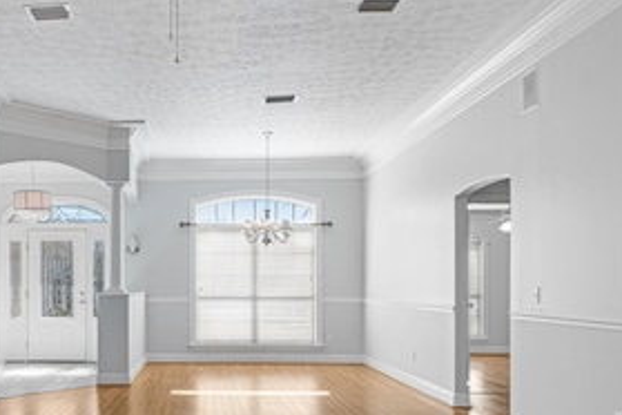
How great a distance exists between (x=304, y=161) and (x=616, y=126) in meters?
6.41

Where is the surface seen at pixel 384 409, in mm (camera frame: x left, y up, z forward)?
(-667, -1911, 6748)

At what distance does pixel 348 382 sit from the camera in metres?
8.58

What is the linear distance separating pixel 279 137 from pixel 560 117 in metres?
4.37

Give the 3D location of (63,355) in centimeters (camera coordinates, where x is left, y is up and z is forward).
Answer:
(374, -224, 1012)

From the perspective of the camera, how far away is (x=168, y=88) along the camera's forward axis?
6.65 m

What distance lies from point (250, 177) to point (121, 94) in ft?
13.2

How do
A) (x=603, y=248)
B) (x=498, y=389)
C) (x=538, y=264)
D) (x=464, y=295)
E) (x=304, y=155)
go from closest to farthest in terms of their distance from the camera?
(x=603, y=248) < (x=538, y=264) < (x=464, y=295) < (x=498, y=389) < (x=304, y=155)

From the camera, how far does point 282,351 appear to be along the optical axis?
34.6 ft

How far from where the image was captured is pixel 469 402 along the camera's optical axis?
7.04 meters

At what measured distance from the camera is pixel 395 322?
9.03m

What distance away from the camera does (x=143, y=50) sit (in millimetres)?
5562

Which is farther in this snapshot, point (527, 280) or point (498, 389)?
point (498, 389)

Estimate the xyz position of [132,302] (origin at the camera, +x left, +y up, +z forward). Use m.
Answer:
(2.19, -1.16, 8.38)

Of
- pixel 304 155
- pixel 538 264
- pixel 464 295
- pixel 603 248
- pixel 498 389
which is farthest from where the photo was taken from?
pixel 304 155

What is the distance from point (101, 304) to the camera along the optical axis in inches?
310

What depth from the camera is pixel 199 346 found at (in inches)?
407

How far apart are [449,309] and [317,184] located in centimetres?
403

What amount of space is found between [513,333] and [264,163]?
220 inches

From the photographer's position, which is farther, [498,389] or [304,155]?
[304,155]

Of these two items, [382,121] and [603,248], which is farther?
[382,121]

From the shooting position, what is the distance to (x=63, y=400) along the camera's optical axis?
6707 millimetres

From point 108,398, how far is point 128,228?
12.3 feet
